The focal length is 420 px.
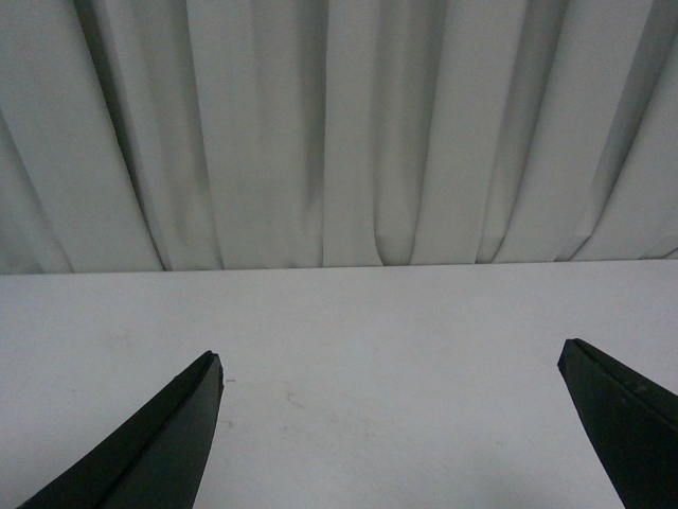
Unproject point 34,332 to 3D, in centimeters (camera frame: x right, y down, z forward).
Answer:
(-35.9, 8.6, 49.2)

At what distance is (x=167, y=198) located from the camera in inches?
20.88

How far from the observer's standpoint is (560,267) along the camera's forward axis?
0.614 meters

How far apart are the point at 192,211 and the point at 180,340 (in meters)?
0.170

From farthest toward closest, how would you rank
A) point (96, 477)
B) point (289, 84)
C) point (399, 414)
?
point (289, 84), point (399, 414), point (96, 477)

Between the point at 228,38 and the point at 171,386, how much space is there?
1.381 feet

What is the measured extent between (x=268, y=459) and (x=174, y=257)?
0.333 metres

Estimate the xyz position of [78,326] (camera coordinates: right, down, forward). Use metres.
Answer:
(-0.313, 0.080, 0.503)

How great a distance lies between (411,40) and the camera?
444 millimetres

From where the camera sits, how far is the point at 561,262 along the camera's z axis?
624mm

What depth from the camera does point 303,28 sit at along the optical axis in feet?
1.411

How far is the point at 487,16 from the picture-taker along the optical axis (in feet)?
1.346

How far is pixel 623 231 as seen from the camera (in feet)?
1.910

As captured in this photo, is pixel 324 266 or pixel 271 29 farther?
pixel 324 266

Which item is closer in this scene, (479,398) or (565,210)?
(479,398)

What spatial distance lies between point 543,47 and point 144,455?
1.739 ft

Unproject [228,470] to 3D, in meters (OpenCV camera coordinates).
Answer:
(-0.093, 0.176, 0.350)

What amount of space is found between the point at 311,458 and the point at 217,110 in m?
0.364

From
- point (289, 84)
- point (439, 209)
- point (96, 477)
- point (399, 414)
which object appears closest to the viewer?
point (96, 477)

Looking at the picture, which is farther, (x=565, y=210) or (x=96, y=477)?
(x=565, y=210)

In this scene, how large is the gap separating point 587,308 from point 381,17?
42.7cm

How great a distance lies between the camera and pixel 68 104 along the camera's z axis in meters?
0.451

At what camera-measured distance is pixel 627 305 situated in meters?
0.539
